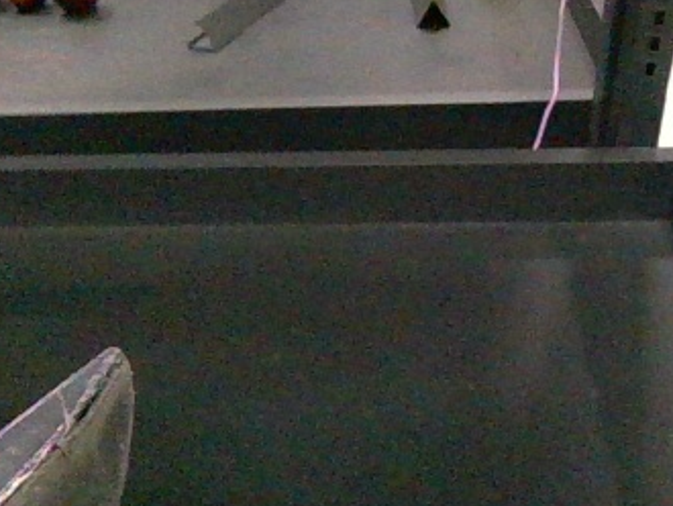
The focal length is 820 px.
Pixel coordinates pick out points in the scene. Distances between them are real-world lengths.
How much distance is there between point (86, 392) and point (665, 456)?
1.803ft

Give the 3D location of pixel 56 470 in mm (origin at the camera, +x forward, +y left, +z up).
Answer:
(83, 27, -21)

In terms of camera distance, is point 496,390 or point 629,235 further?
point 629,235

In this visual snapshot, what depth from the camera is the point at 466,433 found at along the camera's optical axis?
0.591 metres

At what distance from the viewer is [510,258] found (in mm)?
752

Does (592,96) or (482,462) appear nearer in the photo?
(482,462)

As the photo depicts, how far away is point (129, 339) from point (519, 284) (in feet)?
1.112

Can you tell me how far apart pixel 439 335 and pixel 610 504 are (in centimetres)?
20.0

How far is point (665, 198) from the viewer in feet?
2.529

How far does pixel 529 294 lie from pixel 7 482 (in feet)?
2.178

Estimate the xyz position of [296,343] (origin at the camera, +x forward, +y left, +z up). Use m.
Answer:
(0.679, 0.032, -0.074)

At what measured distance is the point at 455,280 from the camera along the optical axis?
0.733m

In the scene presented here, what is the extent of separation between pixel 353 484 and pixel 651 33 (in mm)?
470

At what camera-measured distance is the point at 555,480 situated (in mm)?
551

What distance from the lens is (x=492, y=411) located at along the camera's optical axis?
605mm

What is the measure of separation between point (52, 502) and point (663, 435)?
22.37 inches

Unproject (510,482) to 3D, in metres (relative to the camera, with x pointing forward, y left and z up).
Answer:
(0.553, -0.119, -0.155)

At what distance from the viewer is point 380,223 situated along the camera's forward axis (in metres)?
0.810

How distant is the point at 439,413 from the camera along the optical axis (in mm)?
609

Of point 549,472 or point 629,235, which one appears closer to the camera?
point 549,472

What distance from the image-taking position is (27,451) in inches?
3.22
